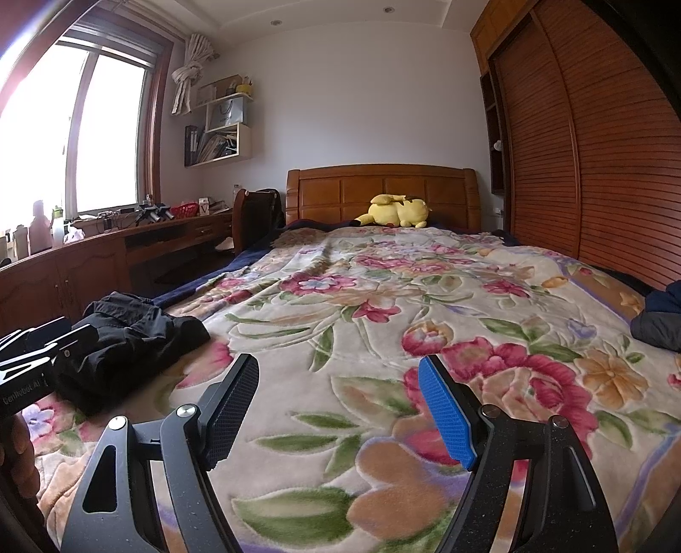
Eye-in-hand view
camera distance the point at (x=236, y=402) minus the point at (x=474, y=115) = -1.44 meters
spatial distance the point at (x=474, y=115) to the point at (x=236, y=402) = 2.21 meters
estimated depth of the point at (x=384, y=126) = 1.67 meters
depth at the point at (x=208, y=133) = 1.70 meters
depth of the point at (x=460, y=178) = 1.58 meters
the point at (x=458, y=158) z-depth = 1.63 meters
